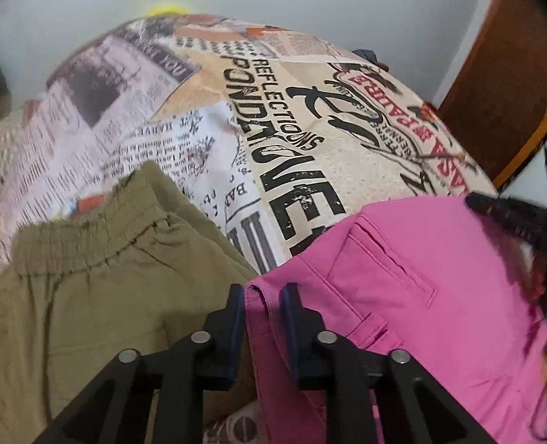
(1) What is the depth value of the surface at 237,187? (in centimetres) No need to be exact. Say it as you would aloud.
Solution: Seventeen centimetres
(2) Could you estimate how far the surface at 412,52 is from the camera? (in centimetres) No need to be exact. Say it as you would aloud.
Solution: One hundred eighteen centimetres
(3) Is the surface at 136,85 or is the surface at 380,124 the farther one from the camera?
Solution: The surface at 380,124
